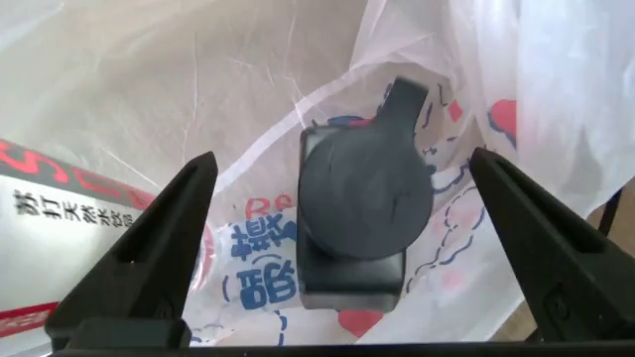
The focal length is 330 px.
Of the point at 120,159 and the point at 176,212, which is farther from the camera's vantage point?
the point at 120,159

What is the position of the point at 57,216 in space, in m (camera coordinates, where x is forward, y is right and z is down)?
(0.071, -0.058, 0.009)

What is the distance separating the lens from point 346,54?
235mm

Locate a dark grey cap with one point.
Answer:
[366, 202]

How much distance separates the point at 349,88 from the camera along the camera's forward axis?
22.9 centimetres

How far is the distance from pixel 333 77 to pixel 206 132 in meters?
0.096

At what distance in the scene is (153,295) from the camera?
7.1 centimetres

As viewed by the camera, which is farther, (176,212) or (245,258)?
(245,258)

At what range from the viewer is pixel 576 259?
72mm

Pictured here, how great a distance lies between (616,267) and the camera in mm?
70

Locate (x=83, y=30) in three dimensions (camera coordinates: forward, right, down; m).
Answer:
(0.210, -0.153, -0.096)

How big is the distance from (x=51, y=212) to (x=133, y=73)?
18.0 cm

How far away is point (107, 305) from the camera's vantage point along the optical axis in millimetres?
62

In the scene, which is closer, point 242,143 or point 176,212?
point 176,212

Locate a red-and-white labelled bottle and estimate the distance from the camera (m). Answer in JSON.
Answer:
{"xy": [60, 207], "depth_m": 0.073}

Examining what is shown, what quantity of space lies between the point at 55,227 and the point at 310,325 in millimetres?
124

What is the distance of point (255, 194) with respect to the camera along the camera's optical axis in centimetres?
20.4

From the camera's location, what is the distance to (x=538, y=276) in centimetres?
8.5

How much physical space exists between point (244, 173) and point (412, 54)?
0.147 meters
